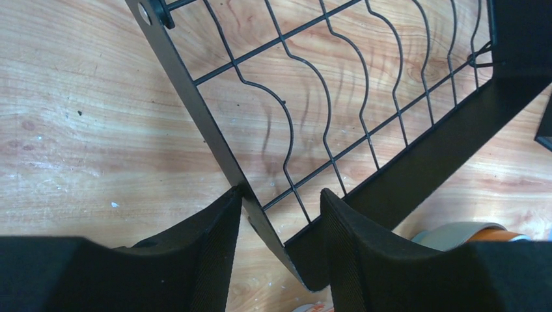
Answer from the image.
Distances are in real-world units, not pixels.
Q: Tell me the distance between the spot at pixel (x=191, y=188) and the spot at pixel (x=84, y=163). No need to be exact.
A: That's roughly 6 centimeters.
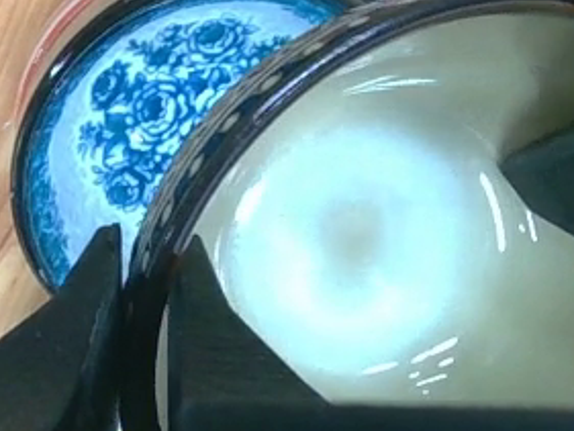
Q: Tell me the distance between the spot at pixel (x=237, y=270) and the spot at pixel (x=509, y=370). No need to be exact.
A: That's roughly 6 centimeters.
